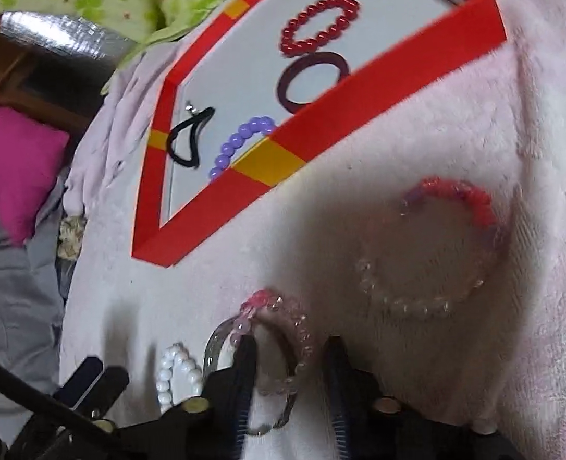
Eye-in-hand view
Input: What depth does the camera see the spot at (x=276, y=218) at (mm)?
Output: I'd estimate 167 mm.
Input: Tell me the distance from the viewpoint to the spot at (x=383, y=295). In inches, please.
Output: Roughly 4.3 in.
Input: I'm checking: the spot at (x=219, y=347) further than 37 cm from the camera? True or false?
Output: False
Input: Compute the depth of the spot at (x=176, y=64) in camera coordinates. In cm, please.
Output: The camera is 34.3 cm from the spot at (x=176, y=64).
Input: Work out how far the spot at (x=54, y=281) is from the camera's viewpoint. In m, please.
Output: 0.641 m or so.
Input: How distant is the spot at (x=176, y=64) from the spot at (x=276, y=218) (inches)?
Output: About 11.7 in, straight-line.
